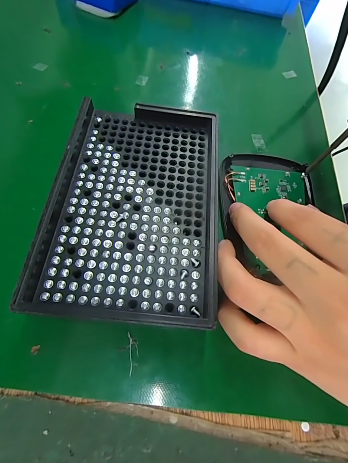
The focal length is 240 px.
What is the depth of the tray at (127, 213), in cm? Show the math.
Endpoints: (85, 97), (85, 319)
Real size ≈ 12.7 cm
Apparent size = 319 - 97 = 222 px
Depth = focal length * real size / apparent size = 240 * 12.7 / 222 = 13.7 cm
